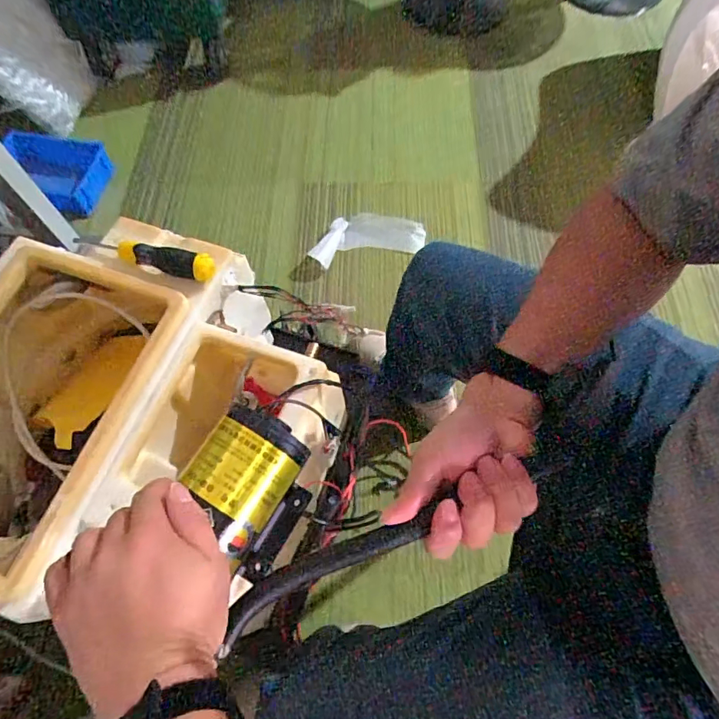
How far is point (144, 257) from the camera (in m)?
0.486
